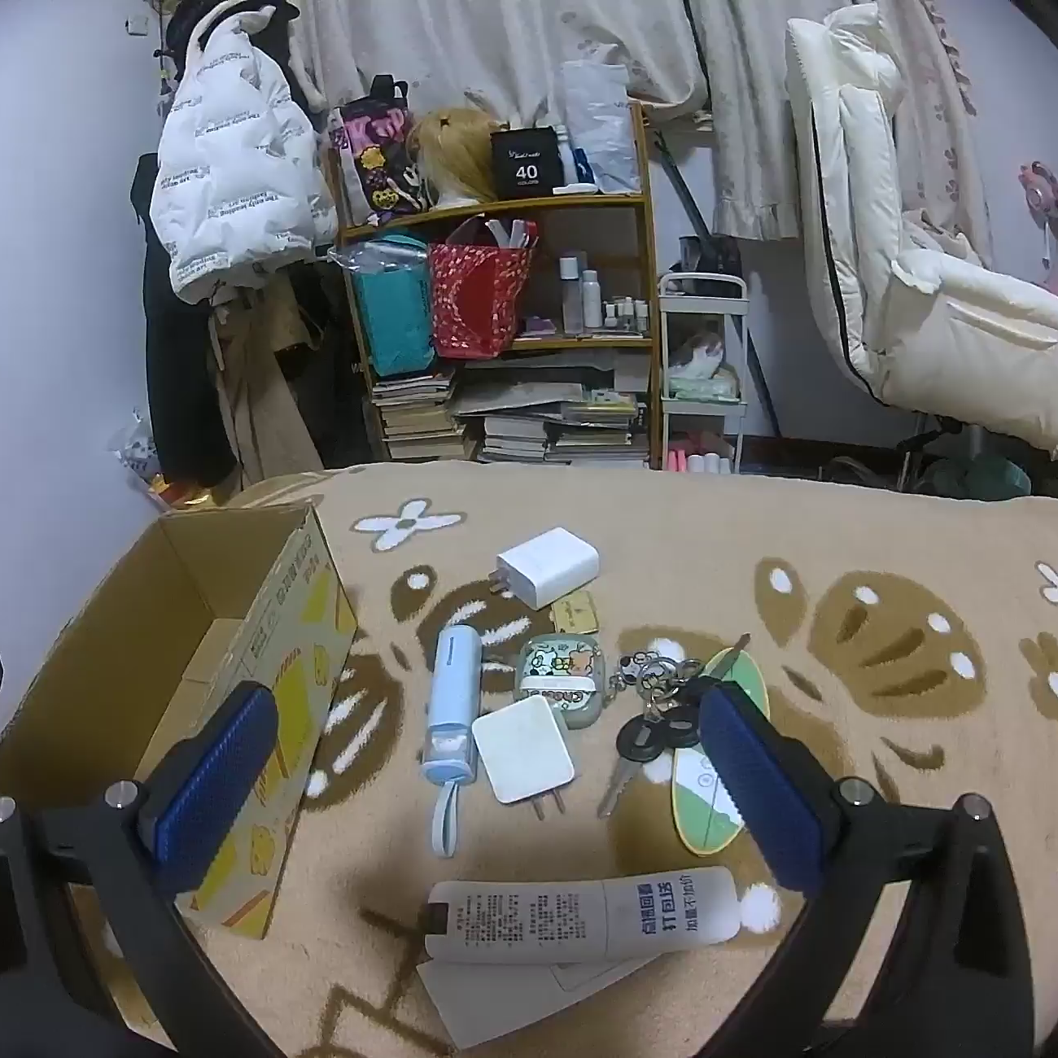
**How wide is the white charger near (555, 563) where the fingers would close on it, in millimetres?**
Probably around 72mm.

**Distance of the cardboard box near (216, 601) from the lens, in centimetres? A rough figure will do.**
About 37cm.

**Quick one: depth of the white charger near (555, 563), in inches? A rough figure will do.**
Somewhere near 15in.

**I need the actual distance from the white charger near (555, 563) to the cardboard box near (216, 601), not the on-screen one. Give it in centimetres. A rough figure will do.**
Looks like 28cm.

